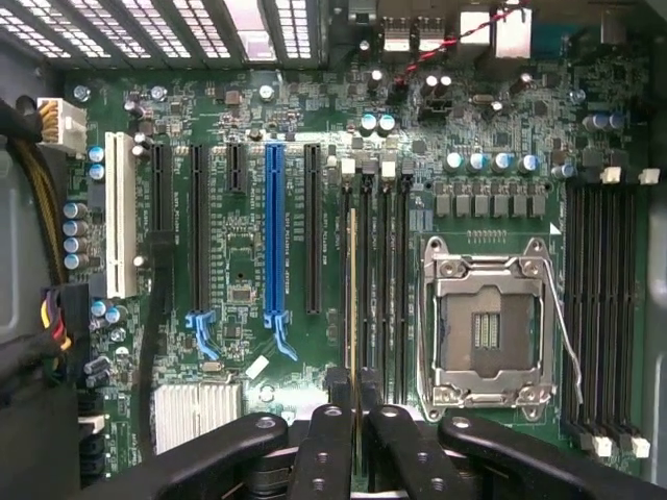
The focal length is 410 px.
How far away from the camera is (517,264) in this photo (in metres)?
0.224

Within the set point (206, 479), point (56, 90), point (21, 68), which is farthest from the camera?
point (56, 90)

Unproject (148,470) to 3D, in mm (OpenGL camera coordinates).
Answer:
(-36, -43, -80)

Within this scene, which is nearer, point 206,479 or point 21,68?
point 206,479

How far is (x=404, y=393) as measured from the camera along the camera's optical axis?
22.7 cm

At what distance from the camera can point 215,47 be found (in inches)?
7.84

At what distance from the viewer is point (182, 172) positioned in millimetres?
224

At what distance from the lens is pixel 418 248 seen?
22.7 cm

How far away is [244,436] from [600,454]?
0.209 metres

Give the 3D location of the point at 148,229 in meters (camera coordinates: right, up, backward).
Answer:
(-0.101, 0.014, -0.225)

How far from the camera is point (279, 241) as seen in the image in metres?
0.218

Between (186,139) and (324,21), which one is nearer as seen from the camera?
(324,21)

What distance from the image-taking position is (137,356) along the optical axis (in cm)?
22.7

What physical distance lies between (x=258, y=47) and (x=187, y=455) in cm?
18.4

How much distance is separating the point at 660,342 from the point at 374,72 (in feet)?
0.698

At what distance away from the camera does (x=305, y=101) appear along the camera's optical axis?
8.82 inches

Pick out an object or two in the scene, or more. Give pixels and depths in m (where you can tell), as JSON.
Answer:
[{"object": "ram", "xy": [351, 314]}, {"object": "motherboard", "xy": [240, 302], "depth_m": 0.227}]

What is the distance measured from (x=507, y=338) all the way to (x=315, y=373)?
10.8cm
